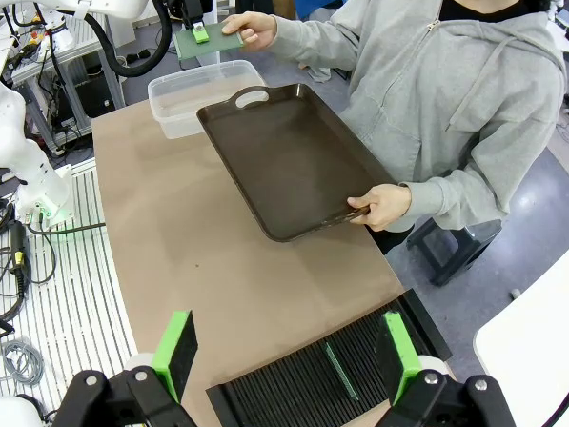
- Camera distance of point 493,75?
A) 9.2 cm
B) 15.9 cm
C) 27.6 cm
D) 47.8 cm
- D)
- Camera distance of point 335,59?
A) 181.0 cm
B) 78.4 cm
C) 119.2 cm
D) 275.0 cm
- B)
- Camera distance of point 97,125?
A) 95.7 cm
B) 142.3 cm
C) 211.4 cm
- A)
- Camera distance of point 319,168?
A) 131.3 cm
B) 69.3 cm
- B)
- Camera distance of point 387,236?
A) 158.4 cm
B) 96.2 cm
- B)
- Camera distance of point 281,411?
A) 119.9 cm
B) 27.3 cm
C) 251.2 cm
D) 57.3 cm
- D)
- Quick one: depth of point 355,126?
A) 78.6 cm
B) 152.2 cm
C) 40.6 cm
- A)
